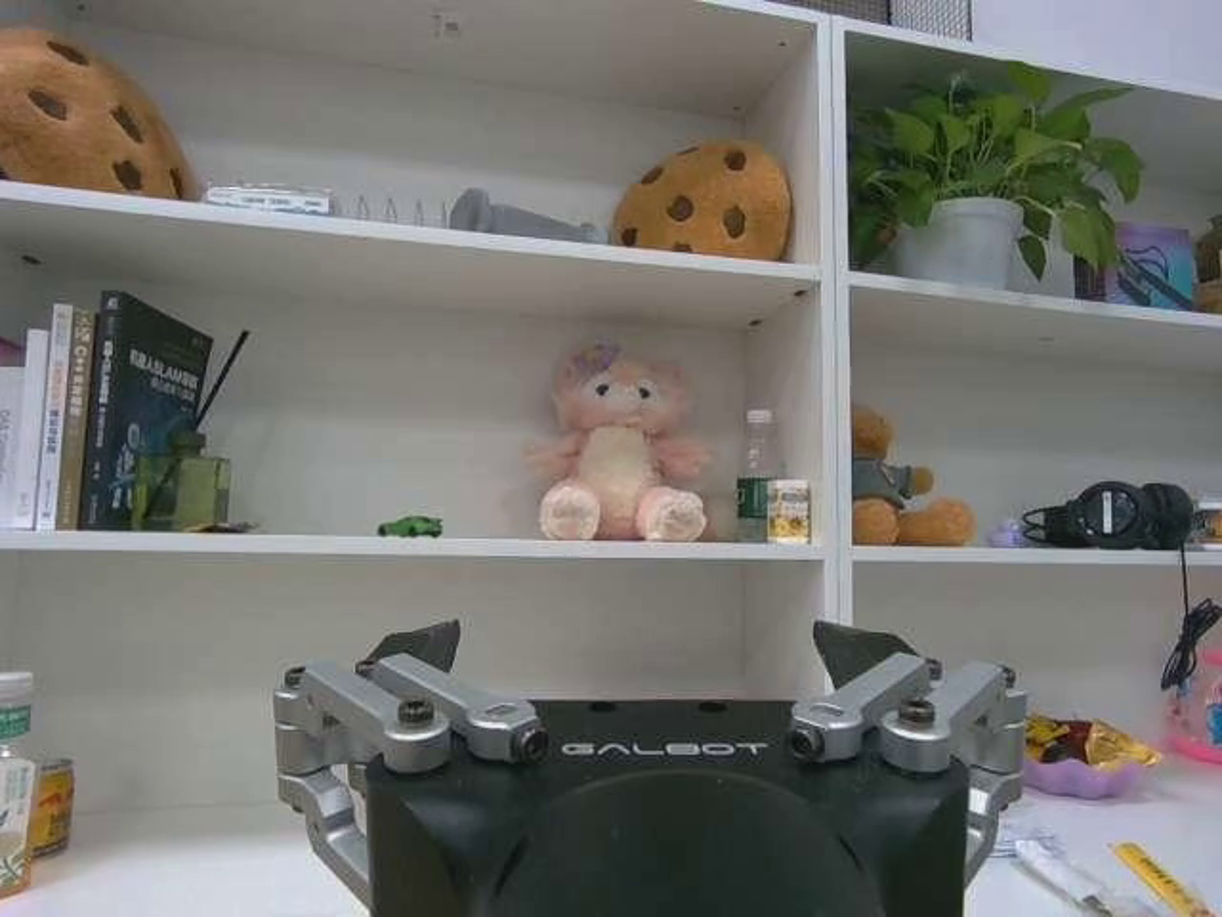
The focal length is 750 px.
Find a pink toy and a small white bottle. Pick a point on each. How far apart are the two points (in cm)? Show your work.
Pink toy: pixel (621, 409), depth ≈ 97.8 cm
Small white bottle: pixel (760, 463), depth ≈ 98.9 cm
Offset in the image plane ≈ 19.7 cm
Depth offset = 98.9 - 97.8 = 1.1 cm
Total distance = √(offset in the image plane² + depth offset²) = √(19.7² + 1.1²) = 19.7 cm
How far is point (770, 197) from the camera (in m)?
0.98
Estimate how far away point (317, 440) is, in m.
1.00
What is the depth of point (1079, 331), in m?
1.11
